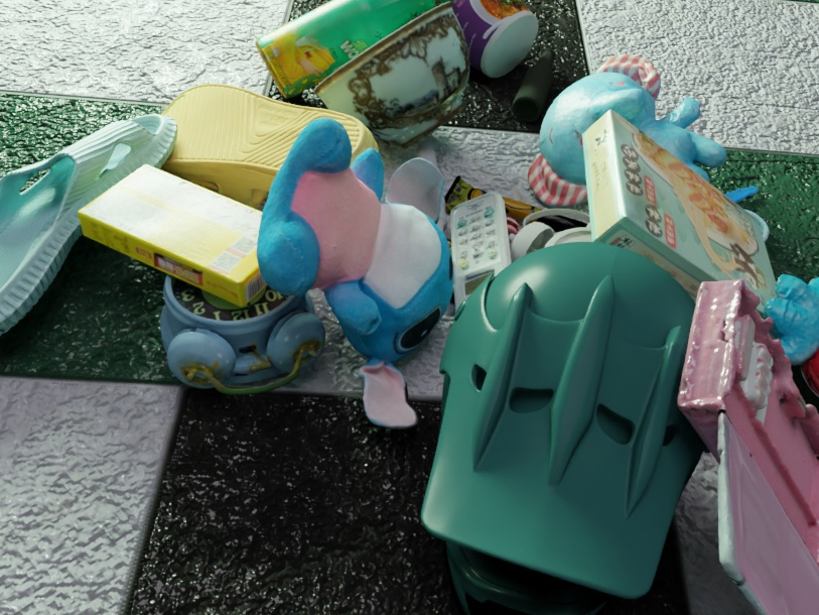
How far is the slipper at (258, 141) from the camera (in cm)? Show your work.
Opposite edges: (176, 97), (376, 148)
Physical span across the view ≈ 18.2 cm
Span in the image = √((376 - 176)² + (148 - 97)²) = 206 px
Focal length ≈ 920 px
Depth = focal length × physical span / span in the image = 920 × 18.2 / 206 = 81.3 cm
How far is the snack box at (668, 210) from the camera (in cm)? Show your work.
Opposite edges: (583, 149), (775, 291)
Physical span across the view ≈ 19.8 cm
Span in the image = √((775 - 583)² + (291 - 149)²) = 239 px
Depth = focal length × physical span / span in the image = 920 × 19.8 / 239 = 76.2 cm
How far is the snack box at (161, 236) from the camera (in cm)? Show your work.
Opposite edges: (85, 204), (265, 288)
Physical span across the view ≈ 15.0 cm
Span in the image = √((265 - 85)² + (288 - 204)²) = 199 px
Depth = focal length × physical span / span in the image = 920 × 15.0 / 199 = 69.3 cm
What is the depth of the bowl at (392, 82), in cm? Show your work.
Opposite edges: (327, 108), (458, 22)
Physical span across the view ≈ 15.2 cm
Span in the image = √((458 - 327)² + (108 - 22)²) = 157 px
Depth = focal length × physical span / span in the image = 920 × 15.2 / 157 = 89.1 cm
